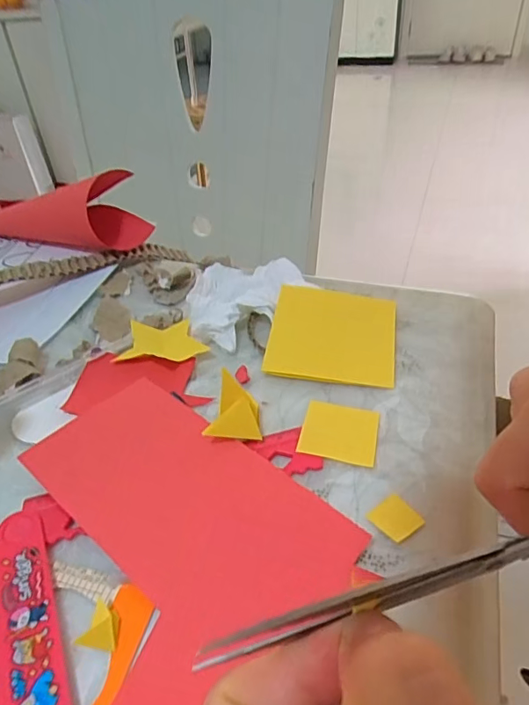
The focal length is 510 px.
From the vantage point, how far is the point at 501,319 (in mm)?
1497

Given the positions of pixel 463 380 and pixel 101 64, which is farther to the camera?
pixel 101 64

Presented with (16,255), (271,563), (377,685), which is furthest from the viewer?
(16,255)

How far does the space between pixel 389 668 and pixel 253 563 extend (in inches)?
5.62

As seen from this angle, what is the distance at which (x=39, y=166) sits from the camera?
200.8 centimetres

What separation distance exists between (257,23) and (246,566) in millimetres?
702

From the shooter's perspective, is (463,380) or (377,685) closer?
(377,685)

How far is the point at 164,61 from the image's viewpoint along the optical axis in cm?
71.2

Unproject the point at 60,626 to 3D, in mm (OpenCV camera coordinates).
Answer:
(-86, 115, 212)

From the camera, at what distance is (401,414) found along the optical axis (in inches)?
11.71

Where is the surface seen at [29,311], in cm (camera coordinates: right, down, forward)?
(-19.0, -3.3, 40.8)

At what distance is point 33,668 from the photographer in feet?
0.656

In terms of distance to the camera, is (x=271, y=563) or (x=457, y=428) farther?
(x=457, y=428)

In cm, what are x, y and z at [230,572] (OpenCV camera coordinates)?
(-1.5, 9.8, 22.6)

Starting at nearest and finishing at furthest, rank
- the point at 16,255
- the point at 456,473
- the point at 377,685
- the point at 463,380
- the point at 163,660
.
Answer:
1. the point at 377,685
2. the point at 163,660
3. the point at 456,473
4. the point at 463,380
5. the point at 16,255

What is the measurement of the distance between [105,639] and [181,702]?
40 mm

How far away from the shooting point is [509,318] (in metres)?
1.503

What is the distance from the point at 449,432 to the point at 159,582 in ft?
0.570

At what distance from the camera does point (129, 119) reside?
2.577ft

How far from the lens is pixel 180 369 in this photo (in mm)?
335

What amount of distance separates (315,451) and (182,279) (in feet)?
0.679

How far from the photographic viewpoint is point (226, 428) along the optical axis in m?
0.270

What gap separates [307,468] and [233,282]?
18.7cm
